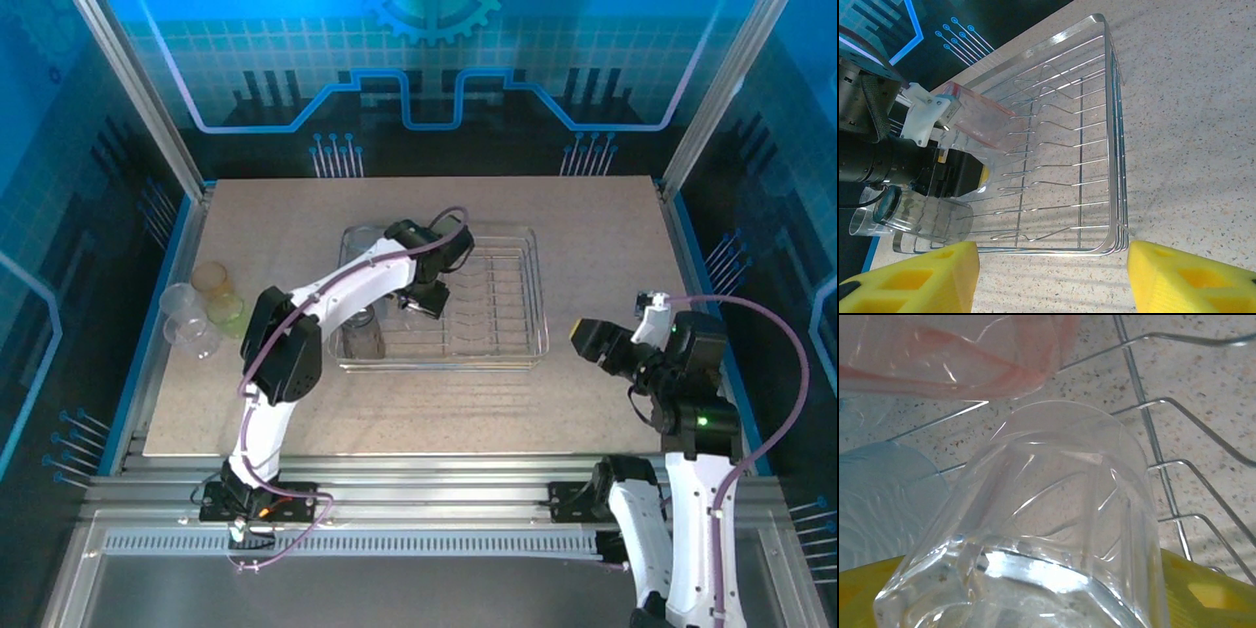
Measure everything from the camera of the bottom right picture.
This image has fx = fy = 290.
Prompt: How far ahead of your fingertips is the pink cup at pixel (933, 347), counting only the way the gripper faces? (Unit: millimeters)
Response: 87 mm

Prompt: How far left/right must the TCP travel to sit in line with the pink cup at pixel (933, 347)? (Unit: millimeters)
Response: 47 mm left

